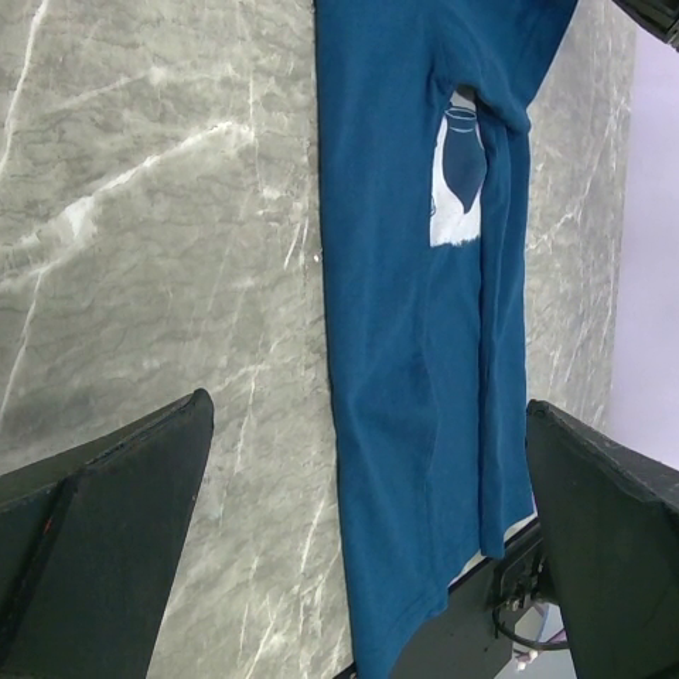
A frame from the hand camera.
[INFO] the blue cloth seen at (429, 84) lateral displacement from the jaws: right: 2.8 cm
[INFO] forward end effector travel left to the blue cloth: 26.1 cm
